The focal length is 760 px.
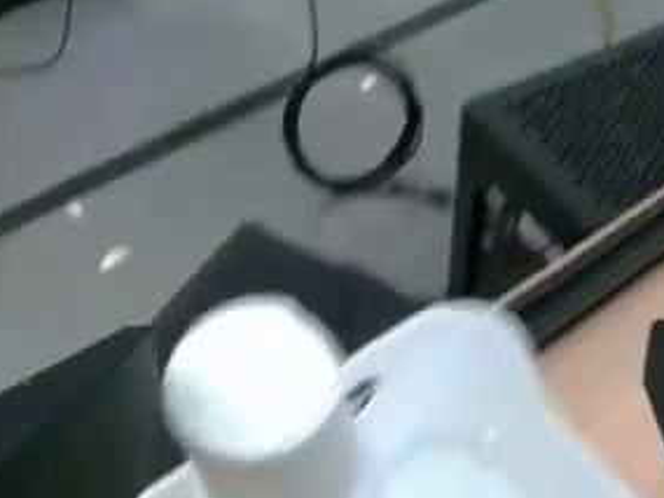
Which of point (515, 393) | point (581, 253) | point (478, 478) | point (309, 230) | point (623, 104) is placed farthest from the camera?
point (309, 230)

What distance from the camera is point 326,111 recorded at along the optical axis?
5.833 ft

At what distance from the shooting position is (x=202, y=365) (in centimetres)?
10.8

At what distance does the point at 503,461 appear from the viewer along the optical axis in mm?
281

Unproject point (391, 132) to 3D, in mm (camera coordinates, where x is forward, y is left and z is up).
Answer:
(1715, -135, 266)

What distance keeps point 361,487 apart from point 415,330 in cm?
12.0

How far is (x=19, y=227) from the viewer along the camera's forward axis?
65.07 inches

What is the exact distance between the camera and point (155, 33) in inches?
82.37

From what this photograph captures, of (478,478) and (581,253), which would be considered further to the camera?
(581,253)

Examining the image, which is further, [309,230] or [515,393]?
[309,230]

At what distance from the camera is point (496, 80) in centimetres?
181.4

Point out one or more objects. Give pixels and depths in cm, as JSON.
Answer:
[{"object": "white bottle", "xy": [253, 382], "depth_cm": 10.7}]

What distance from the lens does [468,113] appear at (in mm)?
822

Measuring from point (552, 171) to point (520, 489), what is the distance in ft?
1.715

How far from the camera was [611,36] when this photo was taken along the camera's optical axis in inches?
74.36

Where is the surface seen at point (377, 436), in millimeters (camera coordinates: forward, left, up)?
(260, -15, -63)

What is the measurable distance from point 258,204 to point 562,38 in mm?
903

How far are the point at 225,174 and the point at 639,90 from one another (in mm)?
1057
